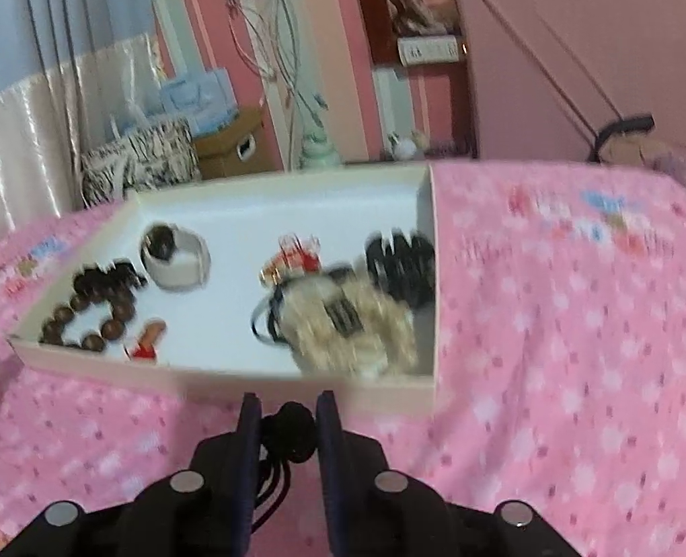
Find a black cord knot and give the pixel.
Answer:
(290,428)

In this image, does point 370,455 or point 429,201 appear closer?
point 370,455

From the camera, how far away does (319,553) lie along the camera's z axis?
15.5cm

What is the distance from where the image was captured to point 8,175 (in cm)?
53.7

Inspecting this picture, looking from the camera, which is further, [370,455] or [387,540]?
[370,455]

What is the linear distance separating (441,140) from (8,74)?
99.5cm

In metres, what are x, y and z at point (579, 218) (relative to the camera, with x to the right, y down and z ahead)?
(0.203, -0.052, 0.310)

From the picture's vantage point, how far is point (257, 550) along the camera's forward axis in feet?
0.517

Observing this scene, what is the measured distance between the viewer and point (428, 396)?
190 mm

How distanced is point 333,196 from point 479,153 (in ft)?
2.081

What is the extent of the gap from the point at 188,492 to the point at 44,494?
0.210m

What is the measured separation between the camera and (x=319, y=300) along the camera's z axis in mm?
248

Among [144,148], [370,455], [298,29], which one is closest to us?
[370,455]

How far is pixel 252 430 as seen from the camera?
0.095 meters

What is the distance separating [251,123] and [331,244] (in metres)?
0.775

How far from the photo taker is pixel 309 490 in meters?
0.182

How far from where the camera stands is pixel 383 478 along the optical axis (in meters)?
0.078

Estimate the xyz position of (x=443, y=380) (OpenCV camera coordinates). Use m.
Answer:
(0.057, 0.056, 0.221)
